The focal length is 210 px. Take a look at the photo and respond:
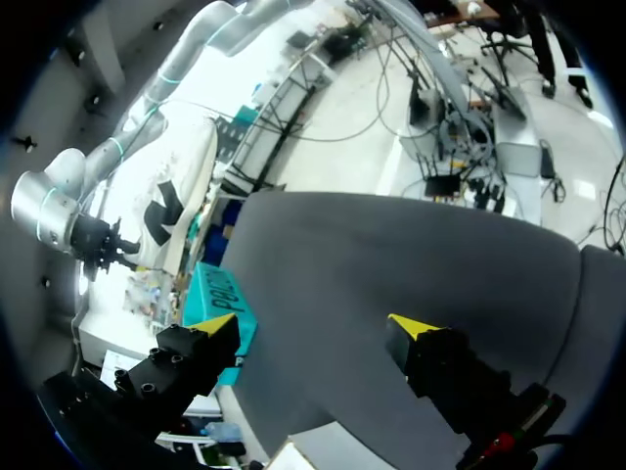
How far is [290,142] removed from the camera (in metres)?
3.10

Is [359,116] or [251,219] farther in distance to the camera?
[359,116]

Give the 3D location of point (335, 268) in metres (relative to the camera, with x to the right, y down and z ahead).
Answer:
(0.043, 0.055, 0.396)

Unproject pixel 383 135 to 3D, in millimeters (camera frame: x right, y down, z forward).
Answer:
(614, -914, 1574)

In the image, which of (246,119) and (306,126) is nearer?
(246,119)

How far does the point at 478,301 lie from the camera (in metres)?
0.19

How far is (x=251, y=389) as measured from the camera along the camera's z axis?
0.46 meters

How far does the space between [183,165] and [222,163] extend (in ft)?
9.50

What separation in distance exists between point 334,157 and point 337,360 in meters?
2.04

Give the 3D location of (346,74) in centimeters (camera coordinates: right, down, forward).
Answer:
(55.1, -276.5, 262.0)

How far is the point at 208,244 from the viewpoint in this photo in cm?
262.7

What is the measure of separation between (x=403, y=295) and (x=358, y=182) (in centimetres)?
149.3

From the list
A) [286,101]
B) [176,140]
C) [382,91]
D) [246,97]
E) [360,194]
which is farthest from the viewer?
[286,101]

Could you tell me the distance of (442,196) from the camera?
884mm

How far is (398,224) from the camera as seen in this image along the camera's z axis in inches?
12.64

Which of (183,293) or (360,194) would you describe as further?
(183,293)

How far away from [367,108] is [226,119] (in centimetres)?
187.5

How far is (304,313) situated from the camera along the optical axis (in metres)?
0.42

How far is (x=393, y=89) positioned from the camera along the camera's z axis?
1.66 meters

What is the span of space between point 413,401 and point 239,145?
10.014 ft

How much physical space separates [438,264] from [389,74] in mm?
2651

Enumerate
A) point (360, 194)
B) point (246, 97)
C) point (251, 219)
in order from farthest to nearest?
point (246, 97) > point (251, 219) > point (360, 194)

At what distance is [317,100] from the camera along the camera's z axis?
3.04m
